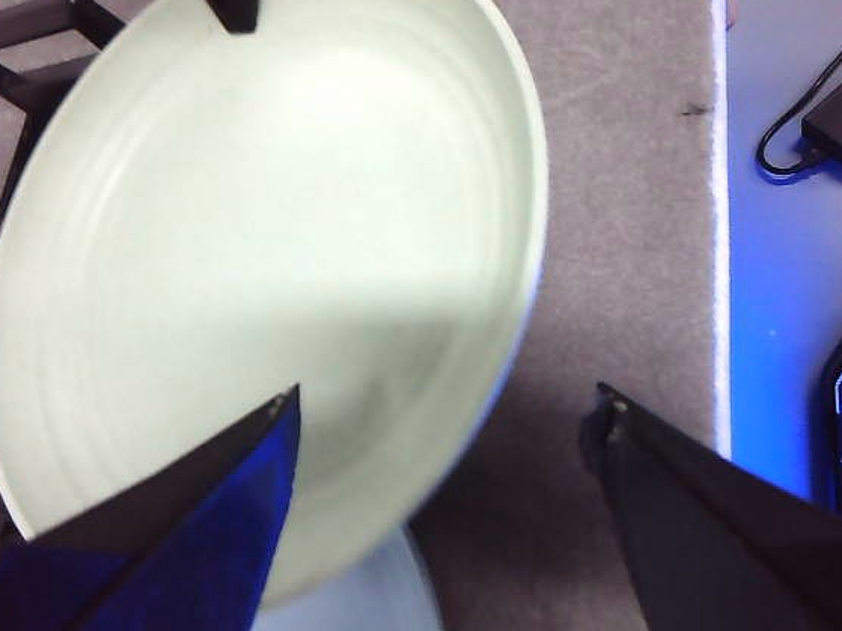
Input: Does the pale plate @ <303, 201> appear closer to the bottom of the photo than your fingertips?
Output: no
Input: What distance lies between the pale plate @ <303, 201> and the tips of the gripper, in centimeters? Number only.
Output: 10.0
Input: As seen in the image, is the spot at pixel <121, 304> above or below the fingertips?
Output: above
